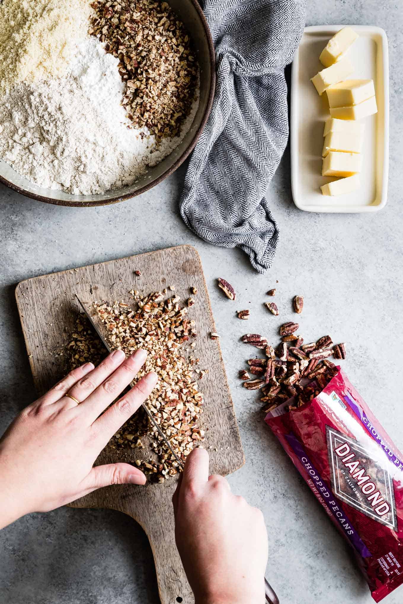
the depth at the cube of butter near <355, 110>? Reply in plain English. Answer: Roughly 56.7 cm.
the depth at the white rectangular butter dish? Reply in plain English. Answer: Roughly 59.0 cm.
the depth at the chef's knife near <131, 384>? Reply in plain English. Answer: Roughly 55.2 cm.
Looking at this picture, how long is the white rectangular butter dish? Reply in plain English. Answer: I'd put the white rectangular butter dish at 17.3 cm.
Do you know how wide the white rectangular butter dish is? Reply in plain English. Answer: Maybe 9.0 cm.
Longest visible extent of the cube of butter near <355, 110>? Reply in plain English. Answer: around 4.2 cm
